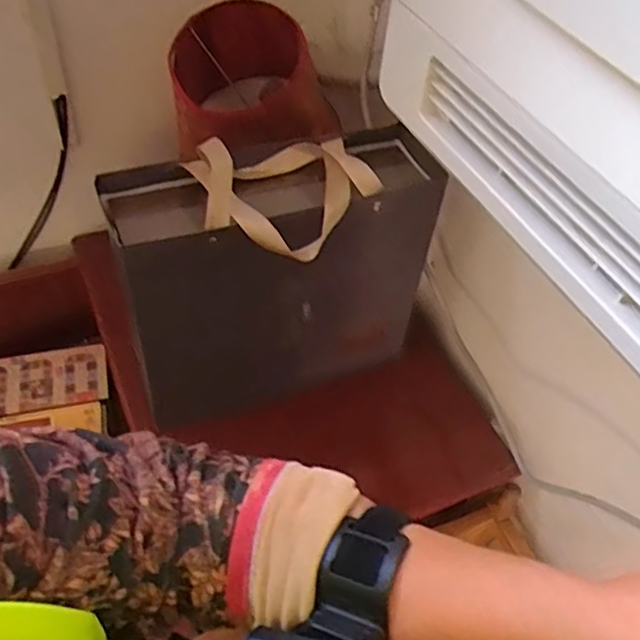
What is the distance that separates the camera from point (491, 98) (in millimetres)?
565

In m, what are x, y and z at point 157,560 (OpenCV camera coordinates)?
(-0.074, 0.110, 0.292)

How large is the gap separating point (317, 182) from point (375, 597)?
1.648 ft

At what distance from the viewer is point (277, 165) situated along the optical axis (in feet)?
2.28

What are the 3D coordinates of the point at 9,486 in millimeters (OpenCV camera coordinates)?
(-119, 64, 245)

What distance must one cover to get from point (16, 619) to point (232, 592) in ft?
0.35

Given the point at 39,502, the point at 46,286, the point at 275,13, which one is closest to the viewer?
the point at 39,502

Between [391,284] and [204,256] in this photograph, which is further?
[391,284]

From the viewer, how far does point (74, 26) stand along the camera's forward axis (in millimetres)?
697

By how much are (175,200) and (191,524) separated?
0.43 metres

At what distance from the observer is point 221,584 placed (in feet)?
0.98

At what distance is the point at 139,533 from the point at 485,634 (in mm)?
153

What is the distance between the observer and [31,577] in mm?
245

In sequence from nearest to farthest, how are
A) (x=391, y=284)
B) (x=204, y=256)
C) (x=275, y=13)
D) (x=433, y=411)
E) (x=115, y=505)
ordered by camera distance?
(x=115, y=505) → (x=204, y=256) → (x=275, y=13) → (x=391, y=284) → (x=433, y=411)

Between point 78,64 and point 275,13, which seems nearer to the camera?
point 275,13

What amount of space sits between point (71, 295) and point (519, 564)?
0.89 metres

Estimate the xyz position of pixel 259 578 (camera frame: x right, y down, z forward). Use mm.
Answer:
(-28, 120, 296)

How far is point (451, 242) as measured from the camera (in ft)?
2.96

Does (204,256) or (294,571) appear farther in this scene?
(204,256)

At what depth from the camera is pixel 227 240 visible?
0.62 metres

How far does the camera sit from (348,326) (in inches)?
32.64

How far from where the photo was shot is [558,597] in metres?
0.26

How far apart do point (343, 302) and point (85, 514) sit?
545 mm
